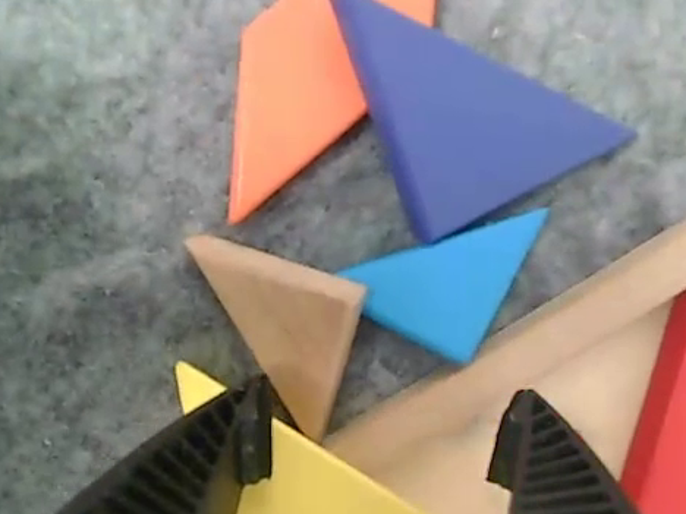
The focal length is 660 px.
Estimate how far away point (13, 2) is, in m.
0.127
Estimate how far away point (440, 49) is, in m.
0.130
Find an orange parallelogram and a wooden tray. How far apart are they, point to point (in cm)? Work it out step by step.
Orange parallelogram: pixel (311, 82), depth ~ 13.2 cm
Wooden tray: pixel (568, 349), depth ~ 13.8 cm
Gap in the image plane ~ 7.5 cm
Depth gap = 13.8 - 13.2 = 0.6 cm
Distance = sqrt(gap in the image plane**2 + depth gap**2) = sqrt(7.5**2 + 0.6**2) = 7.5 cm
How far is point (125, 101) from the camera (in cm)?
13.1
